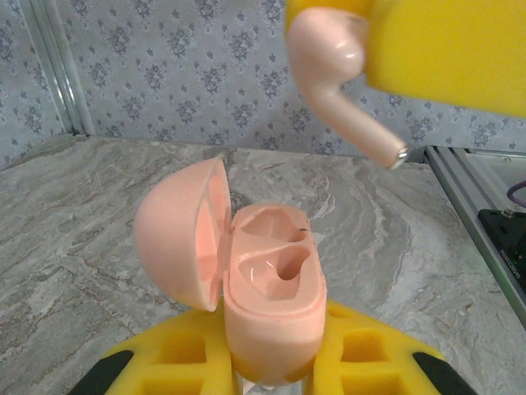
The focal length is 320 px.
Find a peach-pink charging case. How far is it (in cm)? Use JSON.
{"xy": [260, 253], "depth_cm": 7.2}
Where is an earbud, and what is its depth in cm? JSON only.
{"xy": [325, 37], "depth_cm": 5.2}
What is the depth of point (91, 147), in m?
0.585
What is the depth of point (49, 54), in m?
0.603
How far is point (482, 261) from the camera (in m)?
0.376
